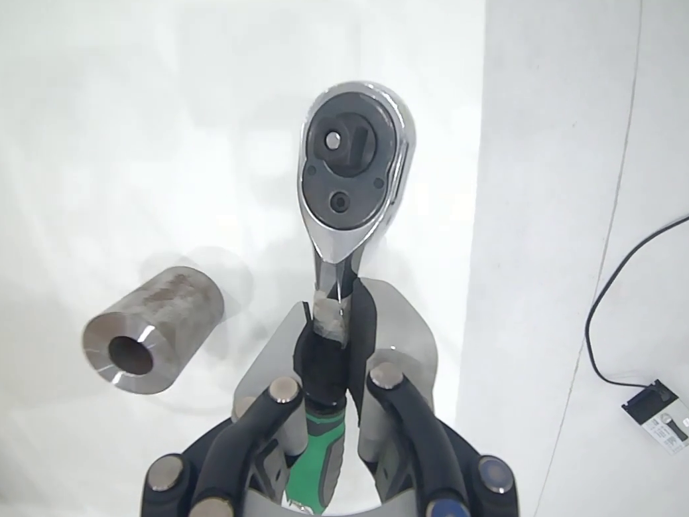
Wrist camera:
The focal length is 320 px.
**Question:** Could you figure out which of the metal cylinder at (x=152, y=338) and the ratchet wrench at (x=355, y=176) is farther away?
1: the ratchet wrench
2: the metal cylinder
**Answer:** 2: the metal cylinder

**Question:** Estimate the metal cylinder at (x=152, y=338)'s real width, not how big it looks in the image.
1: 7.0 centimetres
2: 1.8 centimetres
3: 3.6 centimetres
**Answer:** 3: 3.6 centimetres

